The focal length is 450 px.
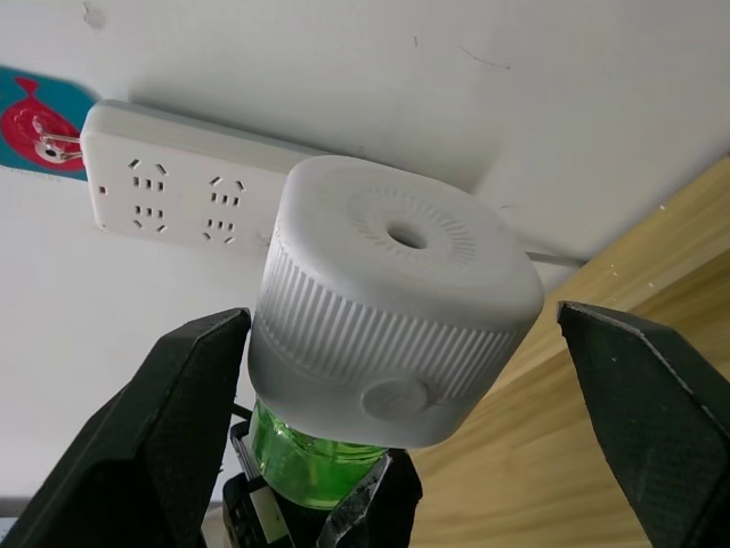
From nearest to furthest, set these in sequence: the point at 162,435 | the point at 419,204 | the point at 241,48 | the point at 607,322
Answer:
the point at 162,435 → the point at 607,322 → the point at 419,204 → the point at 241,48

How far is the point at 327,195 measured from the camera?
3.87 inches

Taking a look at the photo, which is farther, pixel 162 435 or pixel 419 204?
pixel 419 204

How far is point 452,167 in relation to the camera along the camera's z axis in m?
0.29

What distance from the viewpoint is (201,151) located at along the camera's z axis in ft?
0.73

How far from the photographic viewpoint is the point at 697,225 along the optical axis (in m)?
0.28

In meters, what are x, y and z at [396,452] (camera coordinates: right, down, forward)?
(0.007, 0.039, 0.096)

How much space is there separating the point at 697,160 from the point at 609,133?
77 millimetres

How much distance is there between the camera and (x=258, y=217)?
25.7cm

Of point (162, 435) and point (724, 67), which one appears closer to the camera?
point (162, 435)

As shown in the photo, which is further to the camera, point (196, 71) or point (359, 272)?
point (196, 71)

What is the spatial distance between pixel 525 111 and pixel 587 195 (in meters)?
0.10

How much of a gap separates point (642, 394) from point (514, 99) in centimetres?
22.3

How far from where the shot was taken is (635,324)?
3.12 inches

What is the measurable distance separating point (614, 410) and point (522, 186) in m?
0.26

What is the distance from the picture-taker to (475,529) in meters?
0.44

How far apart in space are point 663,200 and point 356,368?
0.33 metres

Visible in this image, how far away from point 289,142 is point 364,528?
0.20 m

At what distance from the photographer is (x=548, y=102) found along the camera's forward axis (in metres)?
0.26

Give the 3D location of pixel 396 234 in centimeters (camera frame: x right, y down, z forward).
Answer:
(0.7, -0.9, 10.1)

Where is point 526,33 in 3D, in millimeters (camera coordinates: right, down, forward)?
(82, -121, 223)

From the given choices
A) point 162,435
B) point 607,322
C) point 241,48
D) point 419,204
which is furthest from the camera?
point 241,48

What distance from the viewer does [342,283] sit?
0.08 metres
